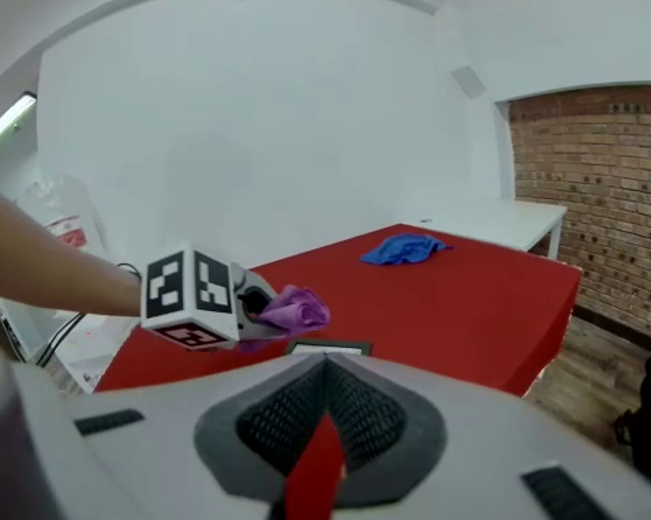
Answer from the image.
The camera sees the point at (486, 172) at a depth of 116.0 cm.
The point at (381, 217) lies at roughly 101.2 cm from the camera.
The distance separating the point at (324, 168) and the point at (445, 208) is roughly 81.6 cm.
